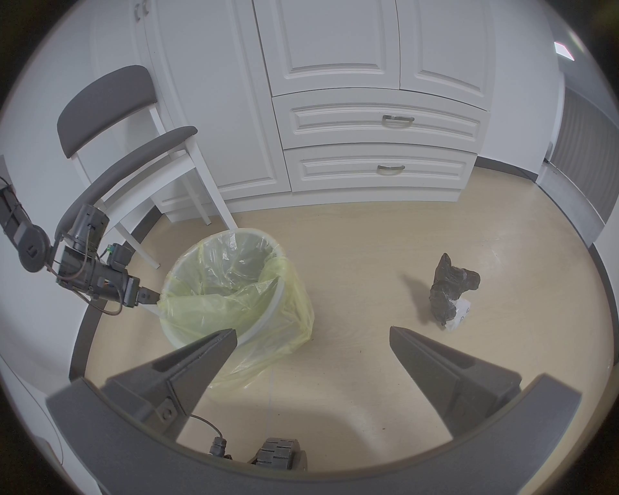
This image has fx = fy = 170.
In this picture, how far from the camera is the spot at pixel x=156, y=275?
581 millimetres
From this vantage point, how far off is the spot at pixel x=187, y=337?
176 millimetres
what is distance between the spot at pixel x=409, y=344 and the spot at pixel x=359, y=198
700 millimetres
